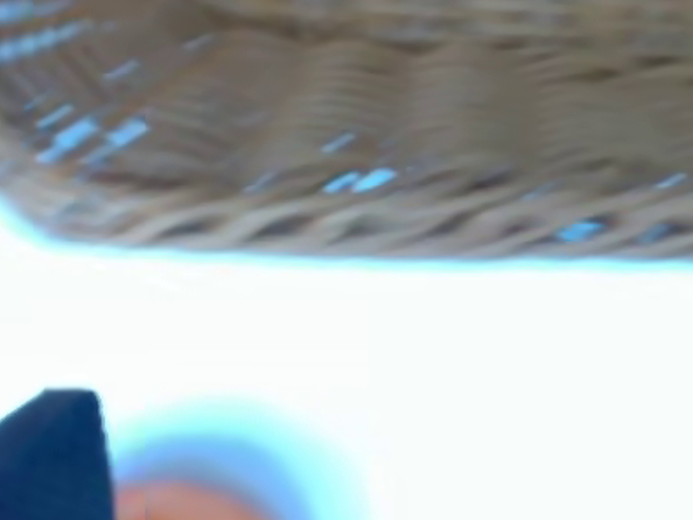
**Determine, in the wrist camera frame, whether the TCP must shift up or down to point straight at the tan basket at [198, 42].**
up

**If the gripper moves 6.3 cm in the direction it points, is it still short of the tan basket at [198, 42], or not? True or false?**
true

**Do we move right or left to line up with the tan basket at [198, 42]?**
left

